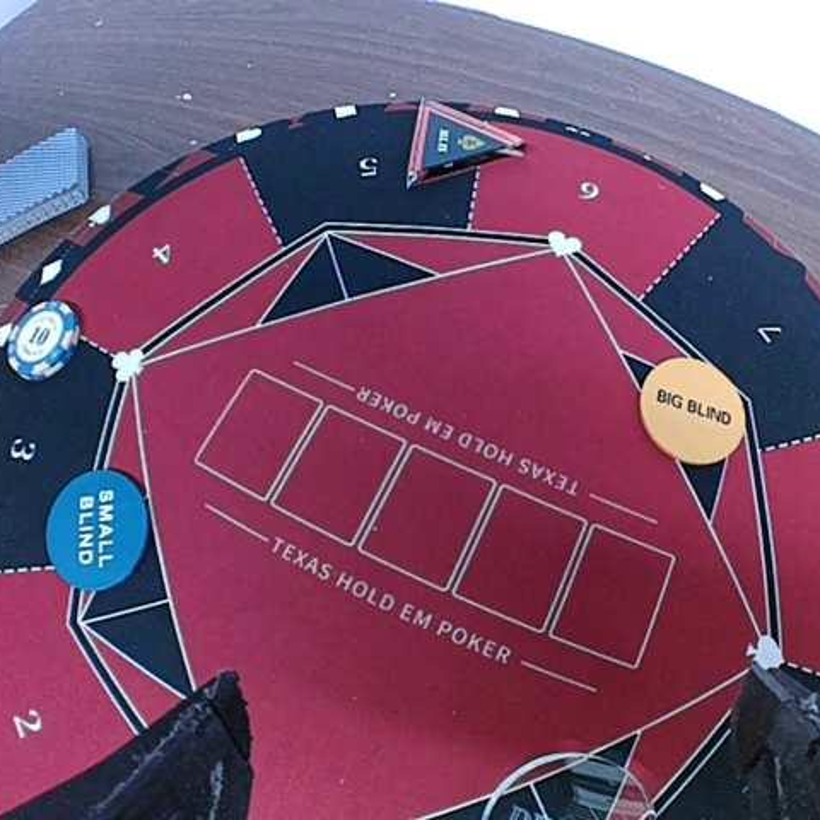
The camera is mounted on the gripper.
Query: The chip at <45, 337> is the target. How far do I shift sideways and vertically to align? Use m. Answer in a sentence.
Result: To center the chip at <45, 337> on the tool axis, the gripper moves 0.208 m left and 0.030 m up.
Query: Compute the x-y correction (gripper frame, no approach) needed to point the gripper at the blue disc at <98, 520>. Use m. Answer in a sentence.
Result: The alignment correction needed for the blue disc at <98, 520> in the gripper's frame is 0.154 m left and 0.029 m down.
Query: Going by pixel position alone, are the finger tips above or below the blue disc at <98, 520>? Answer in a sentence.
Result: The finger tips appear below the blue disc at <98, 520> in the shot.
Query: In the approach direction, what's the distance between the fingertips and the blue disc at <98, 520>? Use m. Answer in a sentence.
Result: The forward offset of the blue disc at <98, 520> from the gripper's fingertips along the gripper's pointing direction is 0.091 m.
